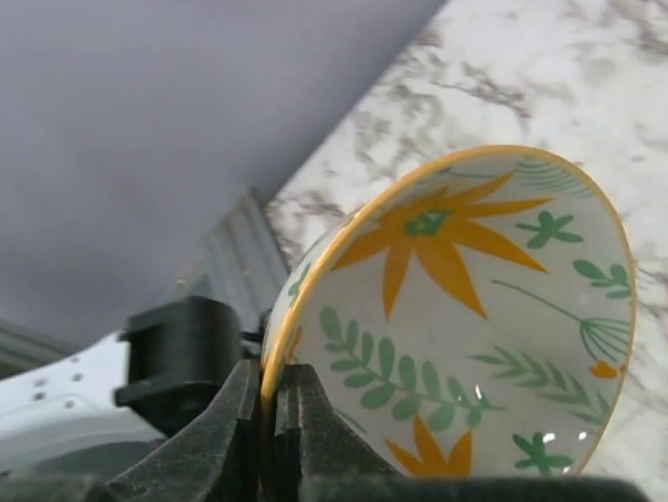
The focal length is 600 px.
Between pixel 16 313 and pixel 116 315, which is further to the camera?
pixel 116 315

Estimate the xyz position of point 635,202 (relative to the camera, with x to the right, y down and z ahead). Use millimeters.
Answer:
(172, -27, 354)

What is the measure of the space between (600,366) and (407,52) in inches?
17.57

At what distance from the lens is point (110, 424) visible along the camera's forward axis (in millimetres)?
368

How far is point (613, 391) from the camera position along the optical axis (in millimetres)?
187

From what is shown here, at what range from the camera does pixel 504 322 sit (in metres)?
0.191

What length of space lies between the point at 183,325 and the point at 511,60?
31.7 centimetres

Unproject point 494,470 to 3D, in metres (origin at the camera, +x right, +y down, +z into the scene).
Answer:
(0.049, 0.068, 0.182)

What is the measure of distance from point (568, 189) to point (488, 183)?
0.072ft

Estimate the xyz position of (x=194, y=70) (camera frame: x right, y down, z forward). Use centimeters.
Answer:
(-13.1, -16.7, 56.7)

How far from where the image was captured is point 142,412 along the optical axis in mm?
358

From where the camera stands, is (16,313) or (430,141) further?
(16,313)

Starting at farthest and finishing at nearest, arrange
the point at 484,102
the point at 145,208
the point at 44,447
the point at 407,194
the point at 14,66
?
the point at 145,208, the point at 14,66, the point at 484,102, the point at 44,447, the point at 407,194

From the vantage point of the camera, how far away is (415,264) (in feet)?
0.584

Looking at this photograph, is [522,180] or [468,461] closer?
[522,180]

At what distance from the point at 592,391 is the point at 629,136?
24.0 cm

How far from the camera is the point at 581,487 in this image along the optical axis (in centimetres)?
3.5

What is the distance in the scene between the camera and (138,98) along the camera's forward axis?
563 millimetres

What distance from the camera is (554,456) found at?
0.606 ft

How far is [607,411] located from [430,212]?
0.086 m

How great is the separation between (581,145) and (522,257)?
24.7cm

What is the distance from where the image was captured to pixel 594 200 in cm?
16.5

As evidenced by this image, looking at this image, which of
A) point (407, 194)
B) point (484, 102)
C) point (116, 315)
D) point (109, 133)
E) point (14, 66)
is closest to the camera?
point (407, 194)
